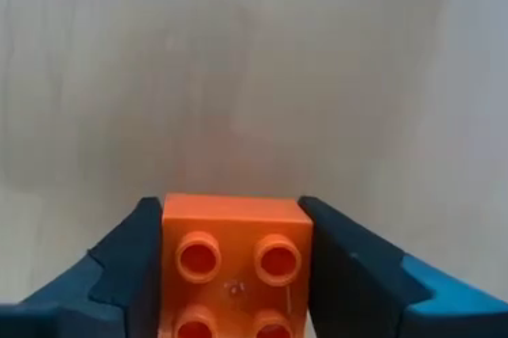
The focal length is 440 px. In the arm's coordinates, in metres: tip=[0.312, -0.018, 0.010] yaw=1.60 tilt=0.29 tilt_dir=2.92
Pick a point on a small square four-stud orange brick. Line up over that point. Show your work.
Small square four-stud orange brick: at (237, 276)
Going straight down, the gripper lands at: (230, 224)
Gap right in the image ≈ -0.002 m
Gap up in the image ≈ -0.005 m
Image right, in the arm's axes = (cos(yaw), sin(yaw)) = (cos(1.60), sin(1.60)) = (-0.029, 1.000)
Image up, in the arm's axes = (-sin(yaw), cos(yaw)) = (-1.000, -0.029)
Move = gap right * image right + gap up * image up = -0.002 * (-0.029, 1.000) + (-0.005) * (-1.000, -0.029) = (0.005, -0.002) m
Target = tip + move = (0.312, -0.018) + (0.005, -0.002) = (0.317, -0.020) m
Distance to move = sqrt(0.005^2 + (-0.002)^2) = 0.005 m
Already lined up (within 0.02 m)? 0.005 < 0.02, so yes
